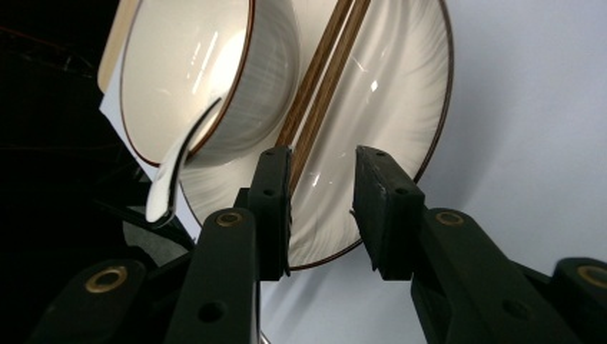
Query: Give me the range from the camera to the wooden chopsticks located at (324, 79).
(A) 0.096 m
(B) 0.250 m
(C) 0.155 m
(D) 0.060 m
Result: (C) 0.155 m
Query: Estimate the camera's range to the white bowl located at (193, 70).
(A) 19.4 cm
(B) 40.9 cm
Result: (A) 19.4 cm
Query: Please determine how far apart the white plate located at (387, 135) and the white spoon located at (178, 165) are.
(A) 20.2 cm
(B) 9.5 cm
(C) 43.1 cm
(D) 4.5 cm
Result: (B) 9.5 cm
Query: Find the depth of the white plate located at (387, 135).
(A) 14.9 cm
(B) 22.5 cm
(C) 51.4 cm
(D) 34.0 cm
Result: (A) 14.9 cm
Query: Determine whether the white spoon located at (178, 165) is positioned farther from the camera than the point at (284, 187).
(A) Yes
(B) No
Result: (A) Yes
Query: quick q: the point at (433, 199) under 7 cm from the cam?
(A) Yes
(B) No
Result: (B) No
